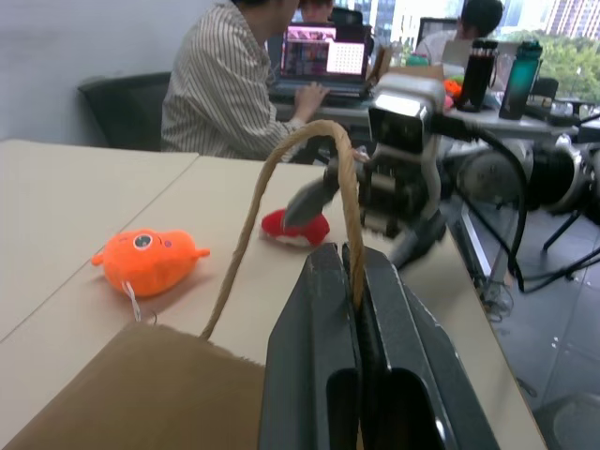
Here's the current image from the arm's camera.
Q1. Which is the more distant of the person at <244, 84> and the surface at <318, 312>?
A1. The person at <244, 84> sits farther back.

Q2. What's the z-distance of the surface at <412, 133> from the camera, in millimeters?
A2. Close to 254 mm.

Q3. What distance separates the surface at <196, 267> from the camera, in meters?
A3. It's 0.414 m away.

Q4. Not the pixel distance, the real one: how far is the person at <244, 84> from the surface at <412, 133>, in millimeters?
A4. Best guess: 814 mm.

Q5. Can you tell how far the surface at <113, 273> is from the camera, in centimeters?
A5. Close to 34.0 cm.

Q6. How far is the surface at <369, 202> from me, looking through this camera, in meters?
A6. Its depth is about 0.291 m.

